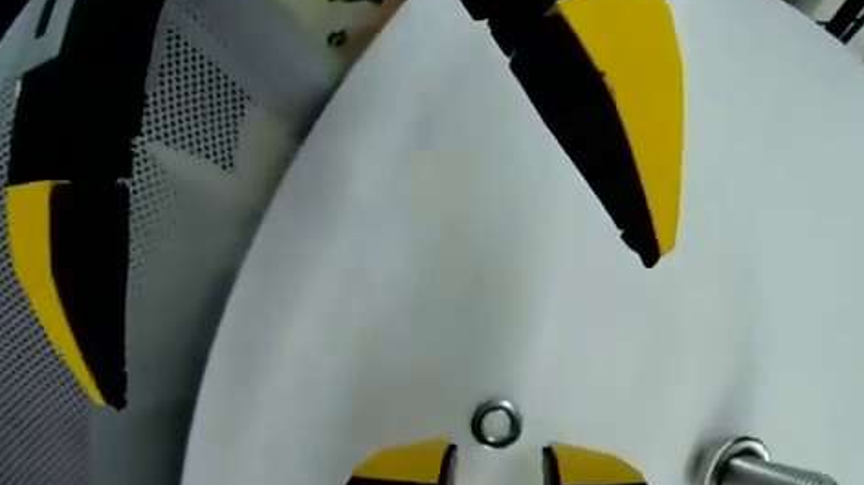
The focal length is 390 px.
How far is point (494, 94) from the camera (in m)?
0.177
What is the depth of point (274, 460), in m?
0.136
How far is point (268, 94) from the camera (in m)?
0.159
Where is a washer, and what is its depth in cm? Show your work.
Pixel: (496, 421)
Opposite edges: (470, 425), (520, 425)
Apparent size = 520 - 470 = 50 px
Real size ≈ 1.9 cm
Depth = focal length * real size / apparent size = 390 * 1.9 / 50 = 14.8 cm
